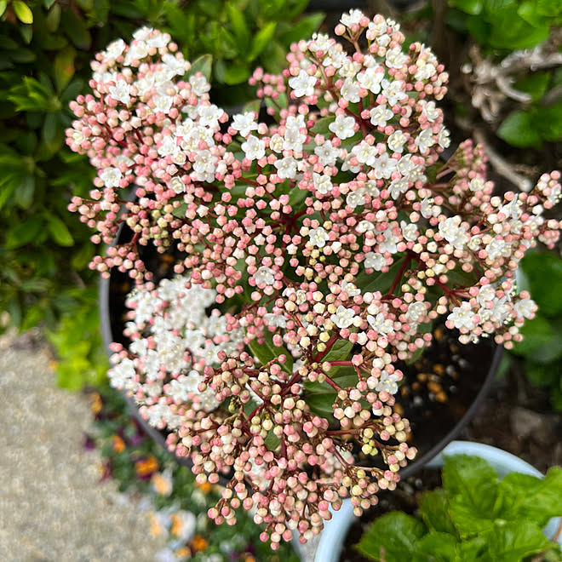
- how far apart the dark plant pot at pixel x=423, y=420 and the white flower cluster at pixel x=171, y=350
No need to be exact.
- It's about 19 cm.
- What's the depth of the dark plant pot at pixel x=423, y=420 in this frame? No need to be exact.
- About 55 cm.
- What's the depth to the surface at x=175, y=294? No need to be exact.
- Around 49 cm.
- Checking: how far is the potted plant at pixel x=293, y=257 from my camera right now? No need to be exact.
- 45 cm or so.
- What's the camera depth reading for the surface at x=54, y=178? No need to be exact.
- Close to 57 cm.
